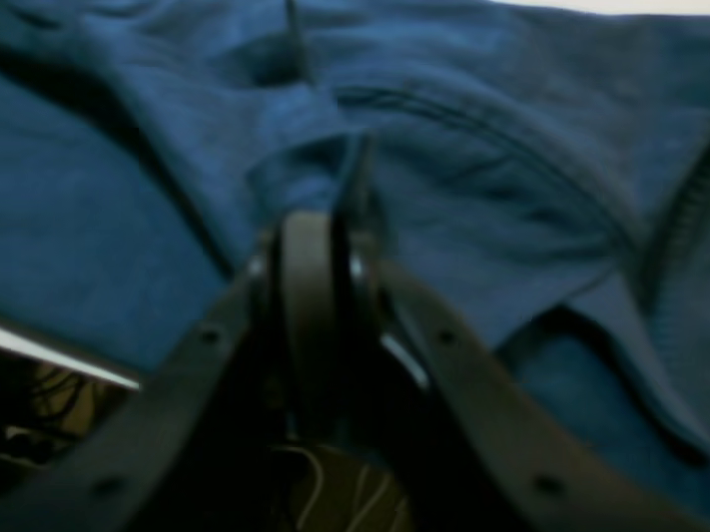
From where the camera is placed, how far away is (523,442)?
6.3 cm

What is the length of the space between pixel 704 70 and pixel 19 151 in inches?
10.42

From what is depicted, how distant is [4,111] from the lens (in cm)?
22.5

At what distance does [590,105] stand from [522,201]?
0.180 ft

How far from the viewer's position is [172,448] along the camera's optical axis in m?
0.060

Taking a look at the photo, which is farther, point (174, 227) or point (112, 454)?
point (174, 227)

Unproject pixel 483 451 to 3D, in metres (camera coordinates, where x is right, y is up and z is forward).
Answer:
(0.014, -0.021, 0.061)

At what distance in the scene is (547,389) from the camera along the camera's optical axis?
180mm

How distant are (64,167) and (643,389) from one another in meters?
0.226

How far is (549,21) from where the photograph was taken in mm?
213

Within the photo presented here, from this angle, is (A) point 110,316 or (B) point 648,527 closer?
(B) point 648,527

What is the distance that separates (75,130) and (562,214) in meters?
0.190

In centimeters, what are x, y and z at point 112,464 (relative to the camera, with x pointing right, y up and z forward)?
(-2.7, -2.2, 5.8)

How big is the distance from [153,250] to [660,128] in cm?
19.1

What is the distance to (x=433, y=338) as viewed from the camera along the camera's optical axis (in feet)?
0.267

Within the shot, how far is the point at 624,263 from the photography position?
183 millimetres

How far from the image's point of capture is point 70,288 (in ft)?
0.647

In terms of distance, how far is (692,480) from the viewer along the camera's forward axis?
0.170m

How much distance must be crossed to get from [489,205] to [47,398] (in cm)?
88.9

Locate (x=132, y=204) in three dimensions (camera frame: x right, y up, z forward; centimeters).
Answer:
(-8.7, 2.4, 21.2)

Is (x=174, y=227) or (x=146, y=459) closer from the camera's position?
(x=146, y=459)
